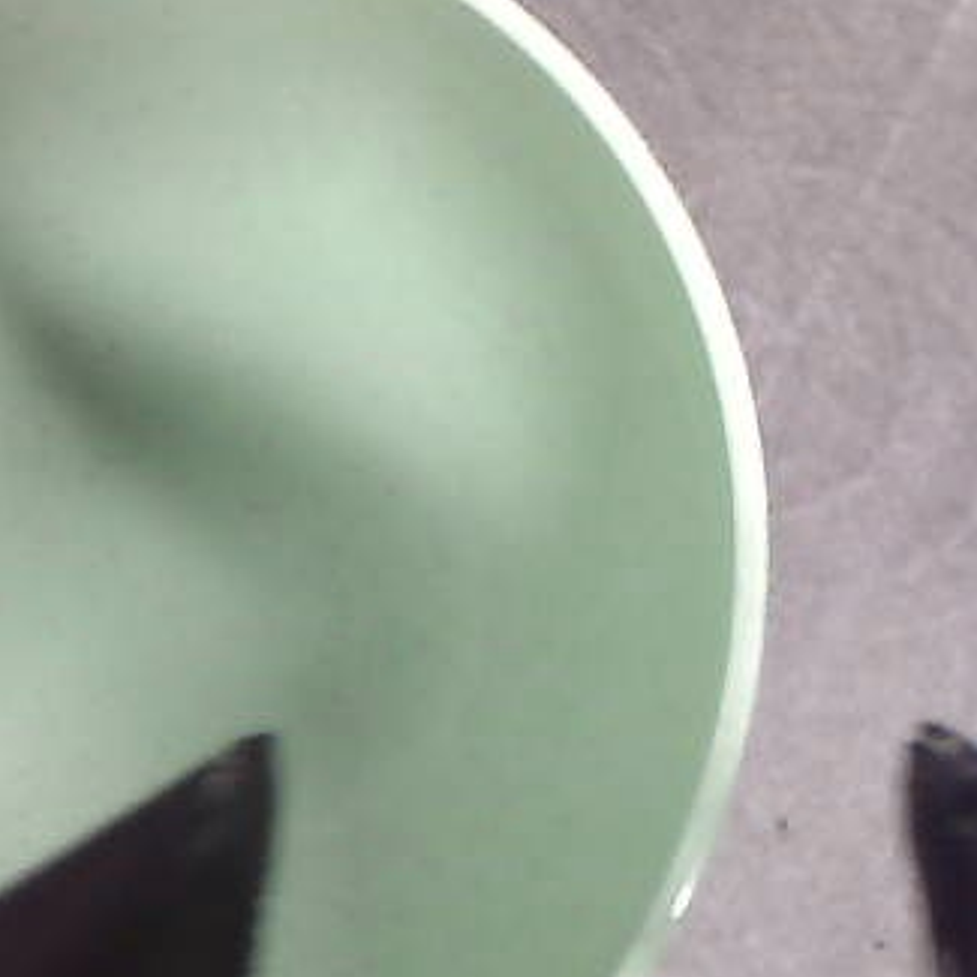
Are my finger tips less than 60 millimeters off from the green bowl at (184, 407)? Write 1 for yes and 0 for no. 0
